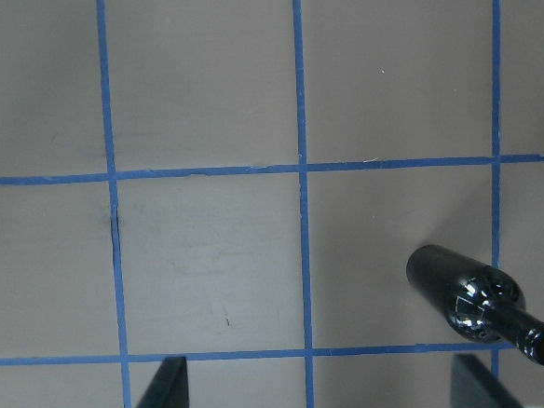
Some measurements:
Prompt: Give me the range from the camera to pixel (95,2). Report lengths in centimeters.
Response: 53.7 cm, roughly.

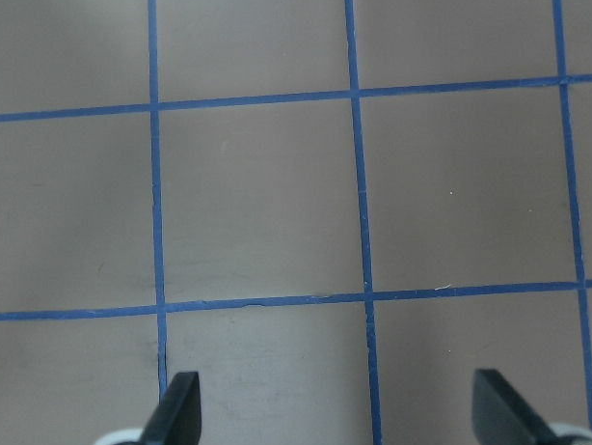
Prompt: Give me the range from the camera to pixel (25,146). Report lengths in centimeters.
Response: 54.1 cm, roughly.

